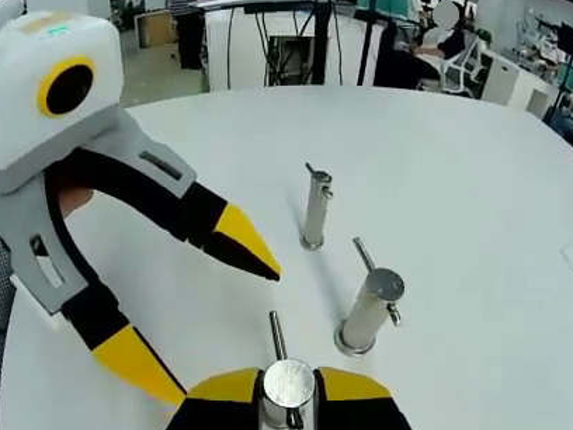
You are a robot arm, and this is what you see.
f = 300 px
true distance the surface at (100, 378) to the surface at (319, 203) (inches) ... 7.3
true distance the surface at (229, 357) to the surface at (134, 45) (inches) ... 214.8
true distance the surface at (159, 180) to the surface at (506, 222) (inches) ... 13.4
